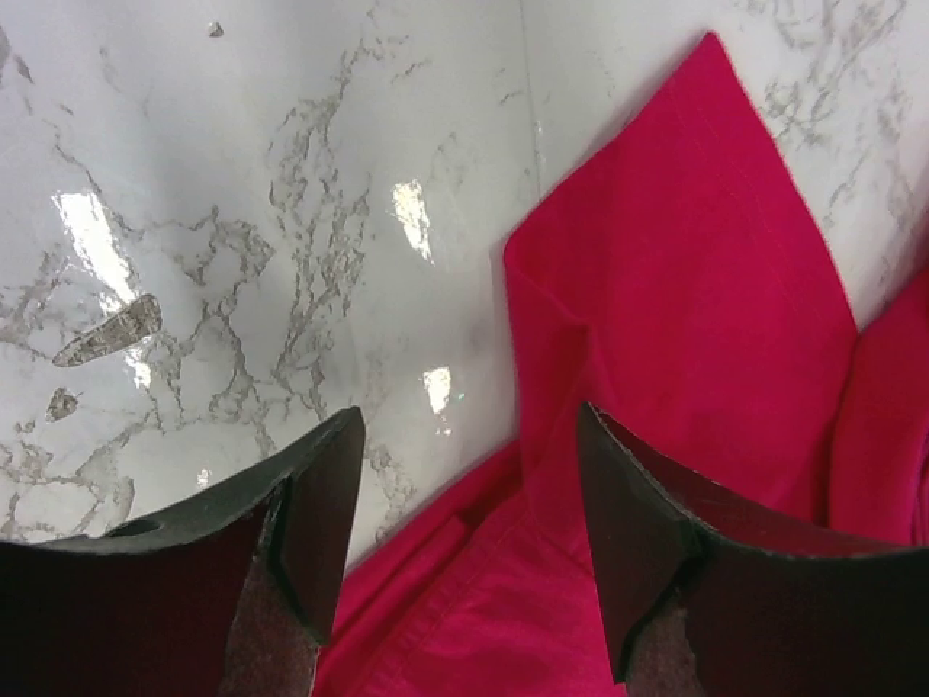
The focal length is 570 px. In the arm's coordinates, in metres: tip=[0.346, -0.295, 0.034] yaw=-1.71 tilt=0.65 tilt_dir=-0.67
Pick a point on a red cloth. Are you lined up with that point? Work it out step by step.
Red cloth: at (675, 294)
Spot straight below the gripper: (441, 392)
Error right in the image ≈ 0.078 m
Error up in the image ≈ 0.024 m
Image right, in the arm's axes = (cos(yaw), sin(yaw)) = (cos(-1.71), sin(-1.71)) = (-0.139, -0.990)
Image up, in the arm's axes = (-sin(yaw), cos(yaw)) = (0.990, -0.139)
Move = error right × image right + error up × image up = 0.078 × (-0.139, -0.990) + 0.024 × (0.990, -0.139) = (0.013, -0.081) m
Target = tip + move = (0.346, -0.295) + (0.013, -0.081) = (0.359, -0.376) m
Distance to move = √(0.013² + (-0.081)²) = 0.082 m
Lined up (within 0.02 m)? 0.082 ≥ 0.02, so no
